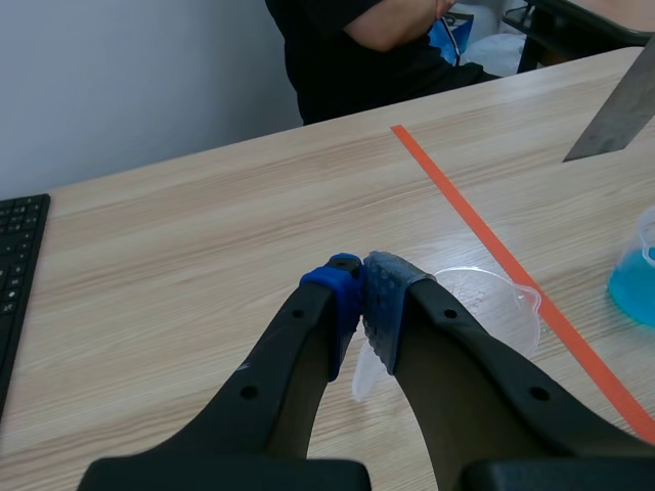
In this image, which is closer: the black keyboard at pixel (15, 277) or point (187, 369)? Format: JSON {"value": "point (187, 369)"}
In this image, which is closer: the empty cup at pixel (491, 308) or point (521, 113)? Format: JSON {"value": "empty cup at pixel (491, 308)"}
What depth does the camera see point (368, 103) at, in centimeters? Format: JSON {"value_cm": 91.2}
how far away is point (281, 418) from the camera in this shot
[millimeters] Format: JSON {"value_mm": 49}
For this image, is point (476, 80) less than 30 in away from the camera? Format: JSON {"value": false}
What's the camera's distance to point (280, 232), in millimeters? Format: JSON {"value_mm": 495}
